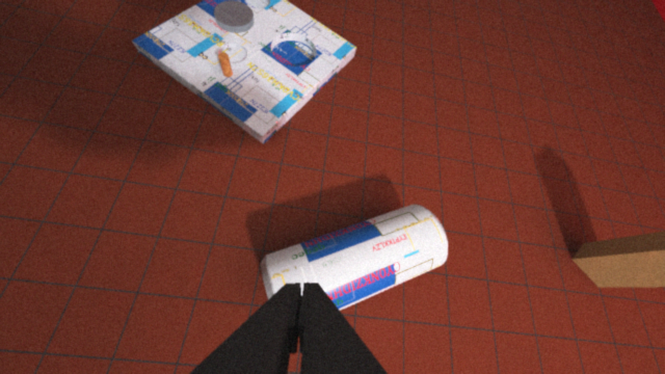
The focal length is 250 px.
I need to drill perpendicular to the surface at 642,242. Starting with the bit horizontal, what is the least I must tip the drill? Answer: 0 degrees.
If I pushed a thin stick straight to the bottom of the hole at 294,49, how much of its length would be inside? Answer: 1.1 cm.
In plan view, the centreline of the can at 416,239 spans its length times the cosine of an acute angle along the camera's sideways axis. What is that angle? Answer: 21 degrees.
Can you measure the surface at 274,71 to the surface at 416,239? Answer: 21.5 cm.
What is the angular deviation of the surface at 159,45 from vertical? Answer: 90 degrees.
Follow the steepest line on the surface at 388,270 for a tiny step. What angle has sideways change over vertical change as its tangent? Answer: 59 degrees.
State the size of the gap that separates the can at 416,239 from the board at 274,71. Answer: 10.7 cm.
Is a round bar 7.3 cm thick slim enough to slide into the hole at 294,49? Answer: Nope.
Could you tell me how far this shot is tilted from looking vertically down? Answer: 24 degrees.
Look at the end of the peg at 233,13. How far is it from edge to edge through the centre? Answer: 4.0 cm.
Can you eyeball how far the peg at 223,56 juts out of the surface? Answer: 2.1 cm.
